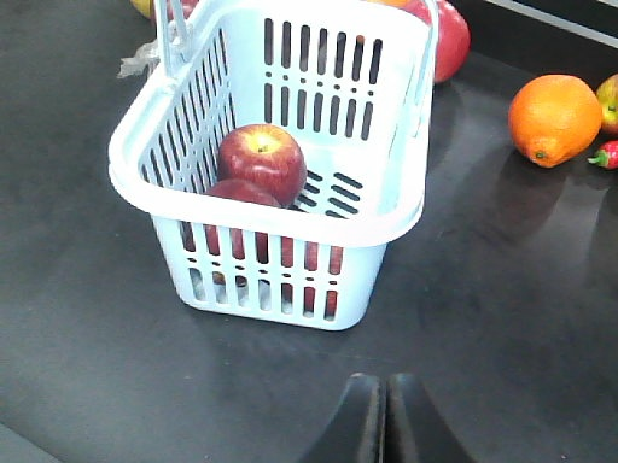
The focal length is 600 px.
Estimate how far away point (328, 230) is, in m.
0.36
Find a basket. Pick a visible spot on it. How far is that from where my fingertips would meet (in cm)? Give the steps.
Where the fingertips would meet: at (385, 419), depth ~ 12.0 cm
Basket: at (363, 230), depth ~ 35.7 cm
Ahead = object depth - fingertip depth = 35.7 - 12.0 = 23.7 cm
Right of the fingertips ~ -1.2 cm
Down from the fingertips ~ -5.4 cm
Total distance = sqrt(ahead**2 + right**2 + down**2) = sqrt(23.7**2 + (-1.2)**2 + (-5.4)**2) = 24.3 cm
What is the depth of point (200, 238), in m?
0.40
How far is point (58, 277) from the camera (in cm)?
48.4
